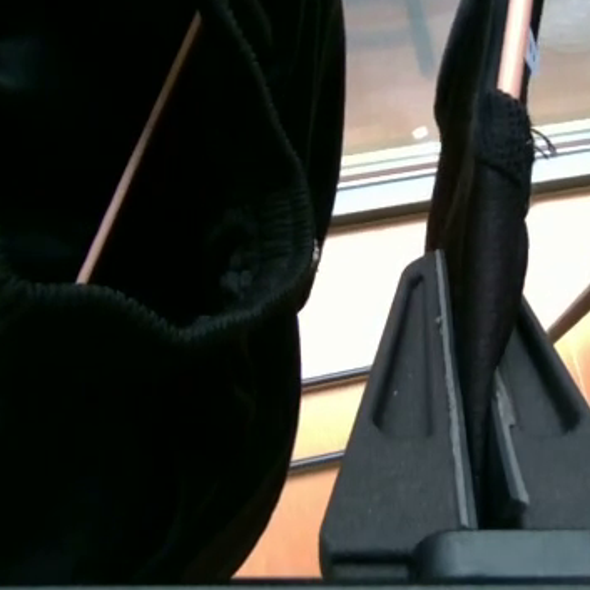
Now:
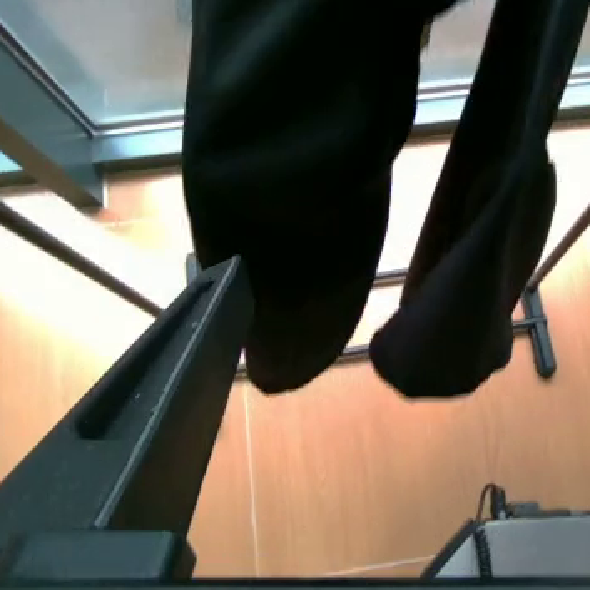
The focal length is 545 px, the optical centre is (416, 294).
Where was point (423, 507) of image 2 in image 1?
out of view
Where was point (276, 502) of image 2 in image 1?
out of view
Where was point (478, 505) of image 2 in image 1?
out of view
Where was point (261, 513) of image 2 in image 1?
out of view
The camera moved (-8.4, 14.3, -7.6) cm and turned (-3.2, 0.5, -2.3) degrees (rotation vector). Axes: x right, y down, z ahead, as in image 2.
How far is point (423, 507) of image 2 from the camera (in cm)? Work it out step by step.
Same point in image 1: out of view, so can't triangulate
Estimated depth ≈ 115.9 cm
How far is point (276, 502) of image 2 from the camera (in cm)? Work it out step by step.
Same point in image 1: out of view, so can't triangulate
Estimated depth ≈ 116.0 cm
